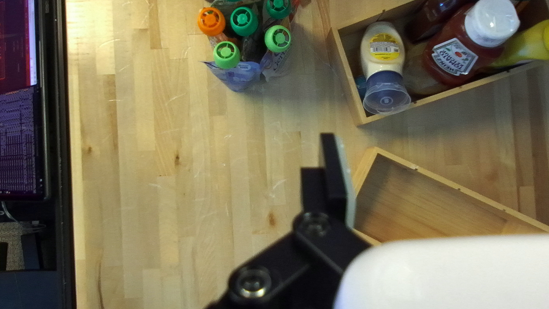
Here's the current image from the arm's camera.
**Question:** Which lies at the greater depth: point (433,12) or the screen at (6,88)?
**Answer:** the screen at (6,88)

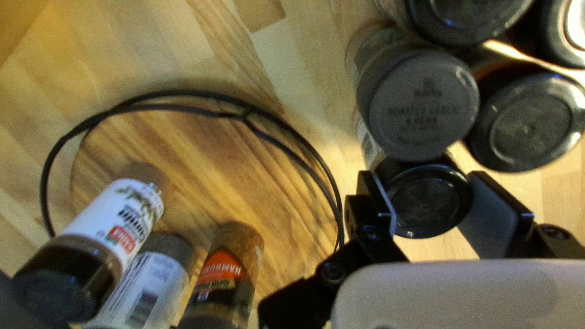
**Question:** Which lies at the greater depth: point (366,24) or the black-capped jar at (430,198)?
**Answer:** point (366,24)

